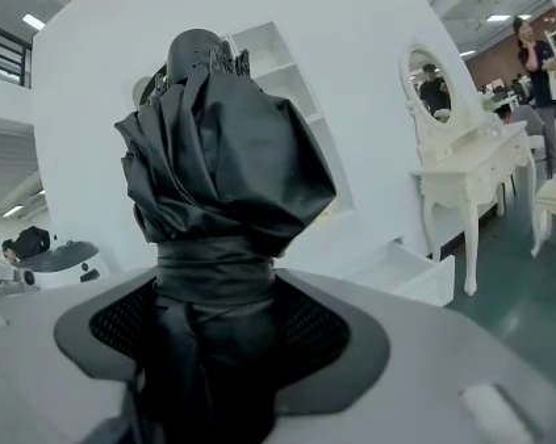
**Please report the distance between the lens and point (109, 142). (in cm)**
99.2 cm

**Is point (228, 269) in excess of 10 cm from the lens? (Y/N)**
N

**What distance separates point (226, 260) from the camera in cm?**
8.2 cm

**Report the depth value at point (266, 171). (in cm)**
7.6 cm

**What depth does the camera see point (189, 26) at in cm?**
84.3 cm

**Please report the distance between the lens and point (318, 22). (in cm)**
96.8 cm

